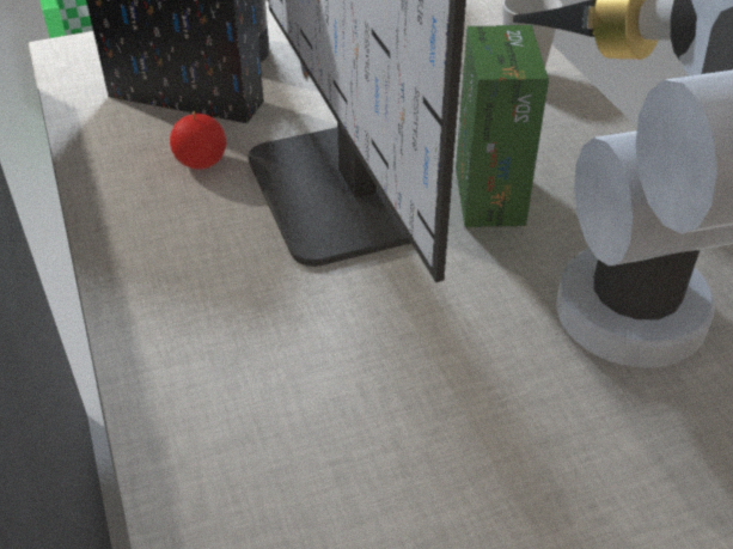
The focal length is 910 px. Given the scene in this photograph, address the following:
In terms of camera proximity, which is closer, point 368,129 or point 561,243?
point 368,129

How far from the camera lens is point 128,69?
3.670 feet

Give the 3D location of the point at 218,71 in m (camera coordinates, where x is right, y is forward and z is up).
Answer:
(-0.175, 1.076, 0.240)

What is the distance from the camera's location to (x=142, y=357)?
840 millimetres

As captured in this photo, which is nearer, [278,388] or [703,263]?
[278,388]

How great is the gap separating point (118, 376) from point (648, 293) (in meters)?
0.48

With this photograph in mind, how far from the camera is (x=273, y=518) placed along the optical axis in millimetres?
717

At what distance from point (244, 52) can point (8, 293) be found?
402 mm

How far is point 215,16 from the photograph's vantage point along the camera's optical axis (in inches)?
40.37

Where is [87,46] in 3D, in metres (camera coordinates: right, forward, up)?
(-0.383, 1.254, 0.314)

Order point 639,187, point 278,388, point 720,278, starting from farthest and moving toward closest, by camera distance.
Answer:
point 720,278 → point 278,388 → point 639,187

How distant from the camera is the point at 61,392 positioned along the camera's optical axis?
140.7cm

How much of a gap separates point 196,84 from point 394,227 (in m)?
0.33

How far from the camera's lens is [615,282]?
81.5 centimetres

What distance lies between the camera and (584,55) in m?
2.80

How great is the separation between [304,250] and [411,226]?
170 mm

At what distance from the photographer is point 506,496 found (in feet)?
2.40

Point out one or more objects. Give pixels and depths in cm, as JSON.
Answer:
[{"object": "monitor", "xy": [374, 80], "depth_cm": 79.8}, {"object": "box", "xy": [499, 123], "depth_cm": 88.3}]
